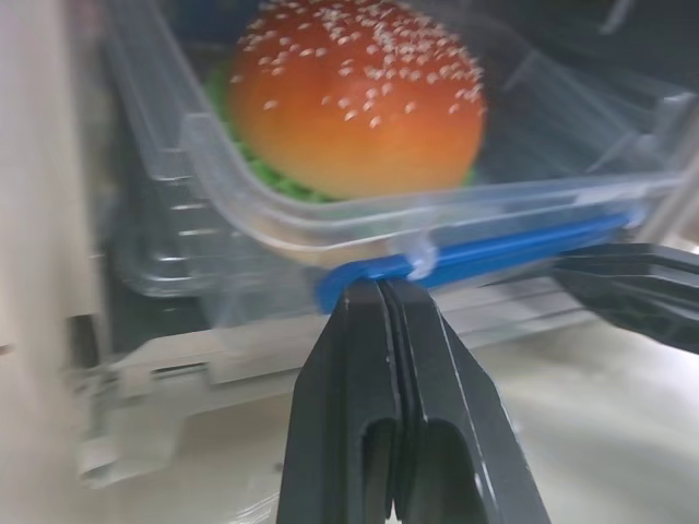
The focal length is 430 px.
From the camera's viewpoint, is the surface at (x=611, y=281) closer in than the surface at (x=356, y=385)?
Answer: no
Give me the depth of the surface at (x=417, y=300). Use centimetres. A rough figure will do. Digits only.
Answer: 8
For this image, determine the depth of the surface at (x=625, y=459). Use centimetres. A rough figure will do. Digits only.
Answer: 18
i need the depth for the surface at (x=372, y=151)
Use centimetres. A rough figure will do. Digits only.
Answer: 14
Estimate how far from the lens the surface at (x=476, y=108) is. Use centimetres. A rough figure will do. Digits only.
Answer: 16
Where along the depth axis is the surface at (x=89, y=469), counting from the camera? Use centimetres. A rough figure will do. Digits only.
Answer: 12
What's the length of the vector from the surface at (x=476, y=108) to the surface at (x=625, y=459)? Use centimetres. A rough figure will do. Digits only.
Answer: 16
